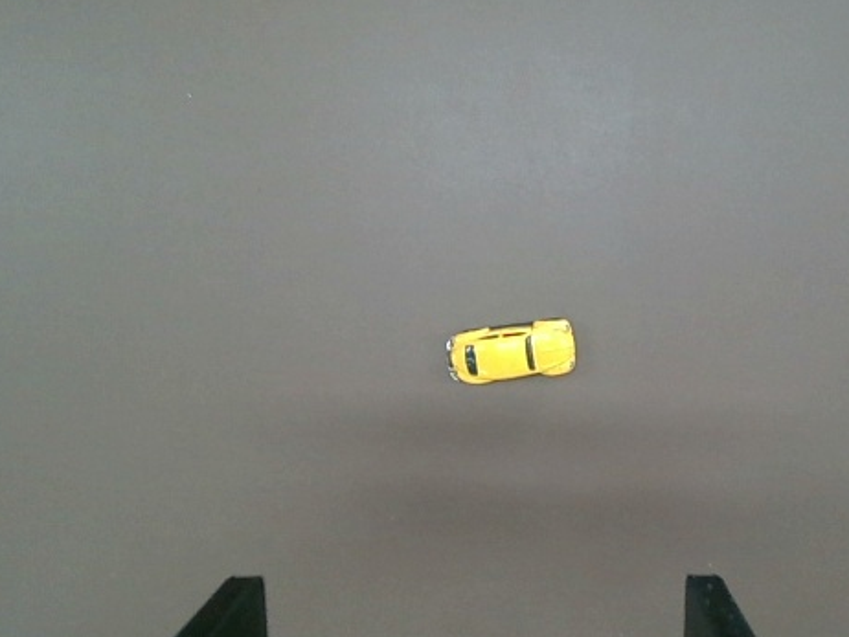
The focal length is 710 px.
- Teleop check — nudging the hand 24 cm forward, would it still be short of the yellow beetle car located at (486, 355)? Format: JSON
- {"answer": true}
